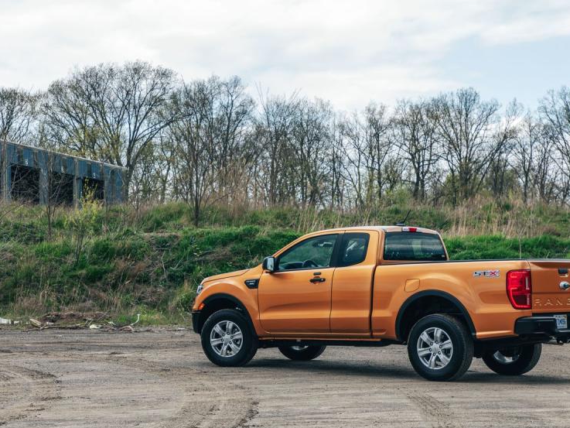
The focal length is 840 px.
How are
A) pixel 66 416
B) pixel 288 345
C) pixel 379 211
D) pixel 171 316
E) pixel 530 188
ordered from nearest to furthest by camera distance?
pixel 66 416 < pixel 288 345 < pixel 171 316 < pixel 379 211 < pixel 530 188

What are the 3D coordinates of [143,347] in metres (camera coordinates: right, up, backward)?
(-2.49, -2.35, -14.77)

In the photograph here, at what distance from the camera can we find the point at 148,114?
6077cm

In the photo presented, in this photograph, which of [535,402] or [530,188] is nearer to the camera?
[535,402]

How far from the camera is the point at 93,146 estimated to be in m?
59.1

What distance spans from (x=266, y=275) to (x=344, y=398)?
330 centimetres

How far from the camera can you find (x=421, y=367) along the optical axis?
33.6 feet

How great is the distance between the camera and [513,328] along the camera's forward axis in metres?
9.61

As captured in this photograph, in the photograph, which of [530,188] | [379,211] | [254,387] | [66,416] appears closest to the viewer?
[66,416]

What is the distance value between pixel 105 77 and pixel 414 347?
2186 inches

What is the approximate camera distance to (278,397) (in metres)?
9.06

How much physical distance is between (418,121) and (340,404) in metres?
48.5

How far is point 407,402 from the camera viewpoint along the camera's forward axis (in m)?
8.59

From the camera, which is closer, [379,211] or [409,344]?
[409,344]

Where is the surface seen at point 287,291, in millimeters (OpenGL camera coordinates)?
(32, -1066, -11577)

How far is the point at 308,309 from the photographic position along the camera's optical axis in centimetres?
1134

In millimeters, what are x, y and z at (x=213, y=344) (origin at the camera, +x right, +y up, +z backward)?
(-1040, -1891, -12152)

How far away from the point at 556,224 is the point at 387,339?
1906cm

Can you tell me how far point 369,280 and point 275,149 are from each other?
41378 mm

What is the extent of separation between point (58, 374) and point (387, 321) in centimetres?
441

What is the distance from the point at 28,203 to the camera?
96.3ft

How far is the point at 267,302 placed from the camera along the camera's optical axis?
11717 millimetres

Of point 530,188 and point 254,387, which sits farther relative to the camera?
point 530,188
